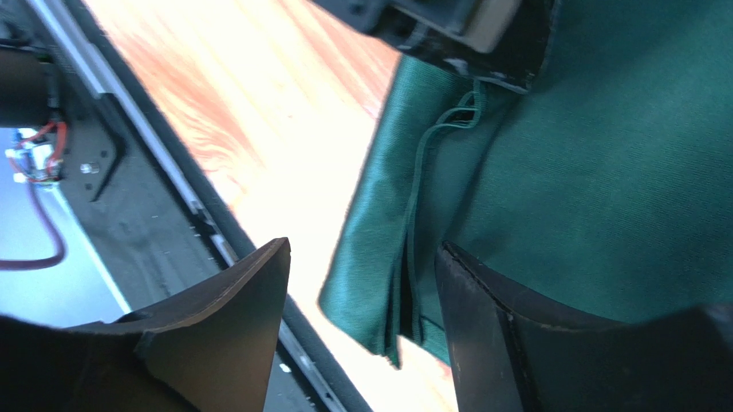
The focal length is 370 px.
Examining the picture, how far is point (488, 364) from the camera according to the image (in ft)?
0.28

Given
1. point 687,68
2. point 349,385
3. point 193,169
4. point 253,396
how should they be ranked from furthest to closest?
point 193,169 > point 349,385 > point 687,68 > point 253,396

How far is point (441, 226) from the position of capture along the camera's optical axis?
0.18 meters

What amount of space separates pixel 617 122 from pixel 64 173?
410 mm

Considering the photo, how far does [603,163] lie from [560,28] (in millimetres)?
56

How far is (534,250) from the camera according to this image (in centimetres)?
16.2

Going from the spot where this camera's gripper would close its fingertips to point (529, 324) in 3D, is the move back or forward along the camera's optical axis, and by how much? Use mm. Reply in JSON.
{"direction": "back", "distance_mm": 85}

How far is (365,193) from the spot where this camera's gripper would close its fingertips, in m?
0.03

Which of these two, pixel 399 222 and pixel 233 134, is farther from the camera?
pixel 233 134

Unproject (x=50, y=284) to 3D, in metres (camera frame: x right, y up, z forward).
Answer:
(-0.332, -0.085, 0.389)

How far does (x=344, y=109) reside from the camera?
195 mm

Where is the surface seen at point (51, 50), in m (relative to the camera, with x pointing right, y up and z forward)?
(-0.261, 0.130, 0.307)

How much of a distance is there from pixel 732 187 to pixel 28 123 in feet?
1.44

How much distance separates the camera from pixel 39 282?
0.40 metres

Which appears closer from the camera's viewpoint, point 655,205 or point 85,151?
point 655,205

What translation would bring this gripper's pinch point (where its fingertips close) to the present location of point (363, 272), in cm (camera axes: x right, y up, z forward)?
(0.1, -1.5, 2.8)

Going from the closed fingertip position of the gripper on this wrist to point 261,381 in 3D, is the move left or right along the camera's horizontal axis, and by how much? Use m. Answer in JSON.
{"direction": "left", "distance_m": 0.030}

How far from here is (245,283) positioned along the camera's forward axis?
0.10 meters

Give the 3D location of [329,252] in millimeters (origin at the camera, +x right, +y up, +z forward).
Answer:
(-19, -28, 216)

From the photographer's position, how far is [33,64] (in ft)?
0.95

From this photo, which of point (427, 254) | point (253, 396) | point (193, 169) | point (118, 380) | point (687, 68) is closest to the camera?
point (118, 380)

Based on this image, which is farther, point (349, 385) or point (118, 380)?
point (349, 385)

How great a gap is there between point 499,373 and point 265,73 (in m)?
0.20

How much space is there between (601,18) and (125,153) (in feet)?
1.04

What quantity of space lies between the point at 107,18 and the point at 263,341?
29.7 centimetres

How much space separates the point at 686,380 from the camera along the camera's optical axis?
37 mm

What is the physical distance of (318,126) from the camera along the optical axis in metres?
0.20
